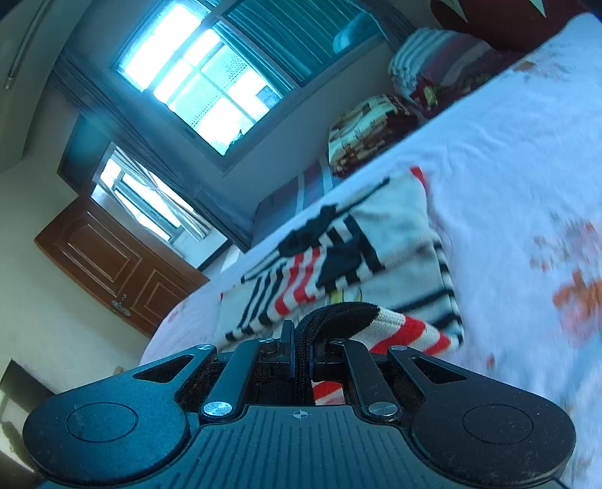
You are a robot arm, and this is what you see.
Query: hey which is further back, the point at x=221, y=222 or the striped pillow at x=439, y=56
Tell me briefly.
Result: The more distant is the point at x=221, y=222.
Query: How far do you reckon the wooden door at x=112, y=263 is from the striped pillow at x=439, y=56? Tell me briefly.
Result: About 278.3 cm.
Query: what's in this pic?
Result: A tilted wrist-camera view of a bedroom, with a black gripper over a bed and striped knit clothing laid out on a pale floral sheet.
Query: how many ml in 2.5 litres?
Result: 2.5 litres is 2500 ml.
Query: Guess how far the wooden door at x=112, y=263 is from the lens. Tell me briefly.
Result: 209.2 cm, roughly.
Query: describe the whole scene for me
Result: The gripper is at the bottom of the frame, with a red, white and black striped knit fabric at its jaws and more striped clothing spread on the bed just beyond. The bed has a pale sheet with faded pink flowers, and pillows and folded fabric sit along its far side. Behind it are a bright window, grey curtains and a brown panelled door, all tilted because the camera is angled.
